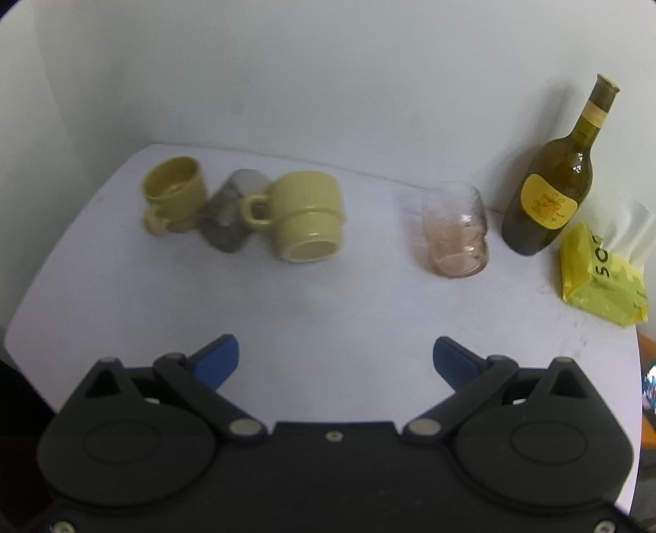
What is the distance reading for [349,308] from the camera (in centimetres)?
32.8

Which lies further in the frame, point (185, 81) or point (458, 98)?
point (185, 81)

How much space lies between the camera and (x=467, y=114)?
310 millimetres

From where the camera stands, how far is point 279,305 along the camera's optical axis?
12.84 inches

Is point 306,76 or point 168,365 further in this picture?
point 306,76

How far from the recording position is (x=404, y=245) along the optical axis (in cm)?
37.2

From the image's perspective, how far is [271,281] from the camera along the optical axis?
0.34 m

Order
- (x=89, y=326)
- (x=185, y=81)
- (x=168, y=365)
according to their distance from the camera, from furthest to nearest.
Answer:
(x=185, y=81) → (x=89, y=326) → (x=168, y=365)

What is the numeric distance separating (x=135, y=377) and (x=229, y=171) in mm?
417

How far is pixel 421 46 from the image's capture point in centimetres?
25.9

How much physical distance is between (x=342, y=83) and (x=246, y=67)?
0.13 m

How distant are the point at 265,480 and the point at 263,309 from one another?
28.8cm

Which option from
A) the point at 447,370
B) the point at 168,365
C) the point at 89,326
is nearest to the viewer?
the point at 168,365

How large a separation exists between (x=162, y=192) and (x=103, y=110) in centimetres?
31.2

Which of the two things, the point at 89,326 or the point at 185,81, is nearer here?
the point at 89,326

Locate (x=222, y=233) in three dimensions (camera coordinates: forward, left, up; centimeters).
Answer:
(31.6, 12.4, 4.9)

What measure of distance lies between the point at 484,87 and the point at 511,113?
0.158ft

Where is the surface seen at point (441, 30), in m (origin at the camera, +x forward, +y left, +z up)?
(0.235, -0.116, 0.270)

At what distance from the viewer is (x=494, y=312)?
323 millimetres

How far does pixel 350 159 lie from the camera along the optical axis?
410 mm

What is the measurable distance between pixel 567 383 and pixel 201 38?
492 millimetres

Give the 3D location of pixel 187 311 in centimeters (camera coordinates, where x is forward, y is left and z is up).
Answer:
(32.3, 17.2, -4.0)

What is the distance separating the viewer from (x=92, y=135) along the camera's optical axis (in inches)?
17.47
